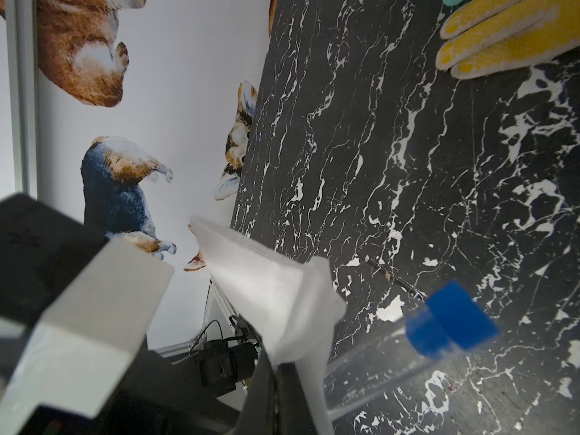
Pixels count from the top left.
Input: Checking: how far is the yellow glove at [505, 33] from my camera right now? A rough figure will do. Write numbers in words.
Output: Twenty-two centimetres
Input: Looking at this photo, what's the depth of point [173, 251]? A rough figure will do. Write numbers in words.
Output: Sixty-four centimetres
Input: What's the camera depth reading for point [214, 359]? A rough figure will do. Write numbers in words.
Output: Forty-five centimetres
Input: Looking at this photo, is point [29, 29] farther from the camera than point [403, 254]? Yes or no?
Output: Yes
Input: Nearer to camera: point [63, 403], or point [183, 185]?
Output: Point [63, 403]
Input: how far away is point [63, 403] from the yellow glove at [505, 33]
A rough figure will do. Write numbers in words.
Output: Thirty-five centimetres
Input: From this vantage point, how far off is point [483, 229]? A rough figure will do. Write numbers in words.
Output: Twenty-four centimetres
Input: How far is point [183, 185] located from point [173, 251]? A rough figure will do. Write numbers in words.
Output: Eighteen centimetres
